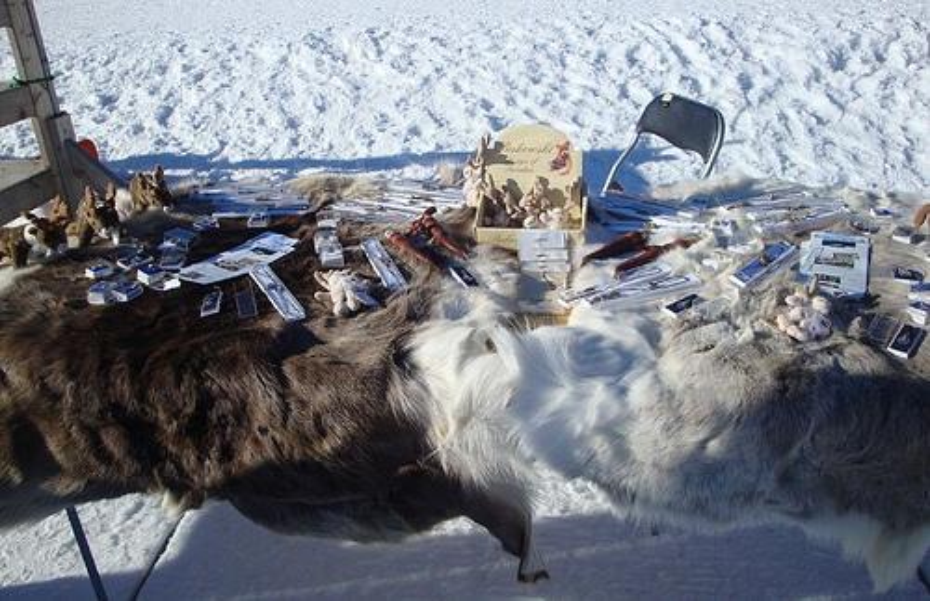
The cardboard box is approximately 0.20 metres in width.
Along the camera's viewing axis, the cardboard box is 2.03 metres out.
